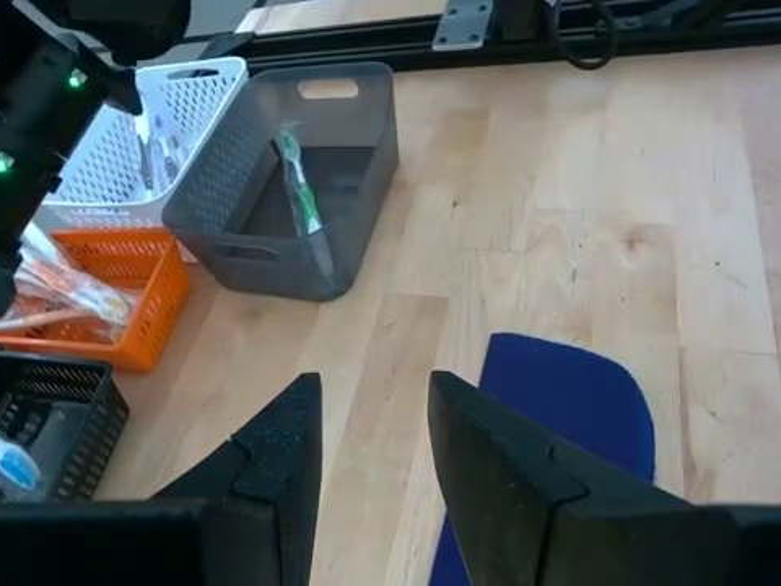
If the black bin at (98, 437) were pushed a little toward the left edge of the frame, would it get farther from the centre?
Answer:
Yes
Taking x to grow rightward, would the offset dx = x_centre - x_object for the black bin at (98, 437) be positive or negative?
Answer:
Positive
